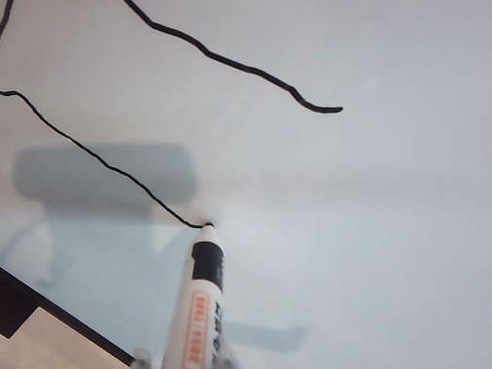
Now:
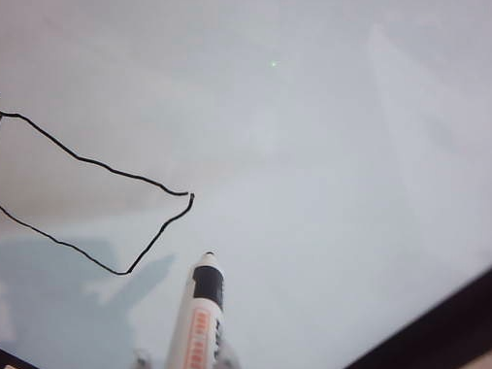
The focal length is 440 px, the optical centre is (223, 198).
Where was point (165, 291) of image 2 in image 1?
[258, 260]
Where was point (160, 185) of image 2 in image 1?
[290, 90]
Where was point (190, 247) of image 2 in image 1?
[317, 200]
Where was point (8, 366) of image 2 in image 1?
[39, 308]
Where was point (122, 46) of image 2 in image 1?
out of view
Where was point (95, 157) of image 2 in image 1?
[180, 26]
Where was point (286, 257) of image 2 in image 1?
out of view
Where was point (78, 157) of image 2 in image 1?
[151, 23]
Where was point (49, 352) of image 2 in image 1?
[89, 304]
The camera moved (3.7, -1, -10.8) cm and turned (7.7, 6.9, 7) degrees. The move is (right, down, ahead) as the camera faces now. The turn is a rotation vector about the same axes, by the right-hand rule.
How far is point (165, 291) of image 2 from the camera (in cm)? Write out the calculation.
Same point in image 1: (258, 260)
Lens distortion: small
Corrected for the turn = (258, 260) rotated by (-7.7, -6.9, -7) degrees = (216, 320)
Shift in x = 216 - 165 = 51 px
Pixels from centre = 216 - 223 = -7 px
Depth = (focal length * move right - pixels from centre * move ahead) / shift = (440 * 3.7 - (-7) * (-10.8)) / 51 = (1628 - 75.6) / 51 = 1552.4 / 51 = 30.4 cm
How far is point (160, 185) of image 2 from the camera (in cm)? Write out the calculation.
Same point in image 1: (290, 90)
Lens distortion: small
Corrected for the turn = (290, 90) rotated by (-7.7, -6.9, -7) degrees = (226, 148)
Shift in x = 226 - 160 = 66 px
Pixels from centre = 226 - 223 = 3 px
Depth = (focal length * move right - pixels from centre * move ahead) / shift = (440 * 3.7 - 3 * (-10.8)) / 66 = (1628 - (-32.4)) / 66 = 1660.4 / 66 = 25.2 cm
